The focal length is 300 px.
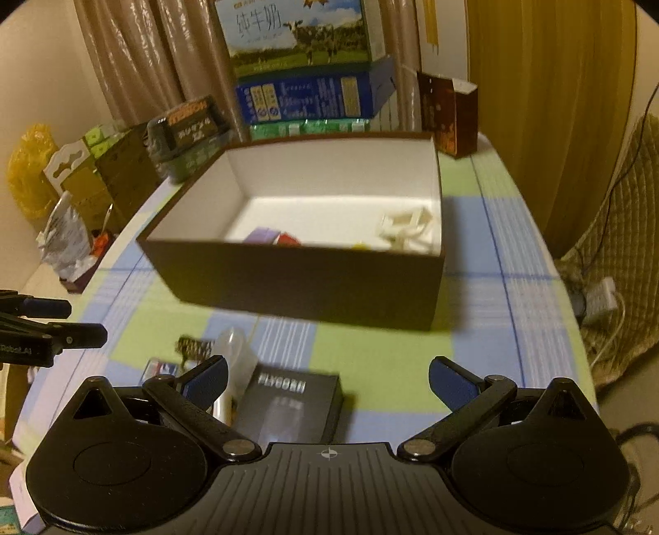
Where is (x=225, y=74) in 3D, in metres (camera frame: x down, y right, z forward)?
(-1.038, -0.508, 1.207)

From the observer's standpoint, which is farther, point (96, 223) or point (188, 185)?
point (96, 223)

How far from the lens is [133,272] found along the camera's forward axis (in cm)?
46.2

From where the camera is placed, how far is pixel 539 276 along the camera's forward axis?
325 millimetres

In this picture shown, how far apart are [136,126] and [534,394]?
2.120 meters

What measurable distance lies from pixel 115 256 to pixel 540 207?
3.524ft

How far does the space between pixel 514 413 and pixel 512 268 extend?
324 millimetres

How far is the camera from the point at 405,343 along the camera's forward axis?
305 mm

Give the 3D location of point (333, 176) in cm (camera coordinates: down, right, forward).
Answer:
(-16.7, 0.8, 46.3)

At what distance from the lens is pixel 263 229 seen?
46.3cm

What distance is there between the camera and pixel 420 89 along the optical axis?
1.595 ft

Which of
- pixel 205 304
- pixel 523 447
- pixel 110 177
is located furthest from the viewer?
pixel 110 177

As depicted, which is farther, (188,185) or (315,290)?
(188,185)

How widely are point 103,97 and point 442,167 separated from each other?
6.656ft

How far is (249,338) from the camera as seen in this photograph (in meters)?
0.340

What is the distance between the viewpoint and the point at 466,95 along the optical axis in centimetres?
43.1

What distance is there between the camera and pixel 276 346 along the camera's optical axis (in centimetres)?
32.9

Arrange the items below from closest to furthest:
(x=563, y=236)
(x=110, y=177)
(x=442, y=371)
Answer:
1. (x=442, y=371)
2. (x=563, y=236)
3. (x=110, y=177)

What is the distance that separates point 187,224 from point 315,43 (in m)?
0.355

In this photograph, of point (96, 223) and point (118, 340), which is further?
point (96, 223)

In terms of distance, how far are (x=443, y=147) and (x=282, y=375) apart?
0.516m

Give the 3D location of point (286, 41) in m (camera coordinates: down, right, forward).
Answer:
(-0.410, -0.070, 0.399)

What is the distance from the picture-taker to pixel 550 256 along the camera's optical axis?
341 millimetres
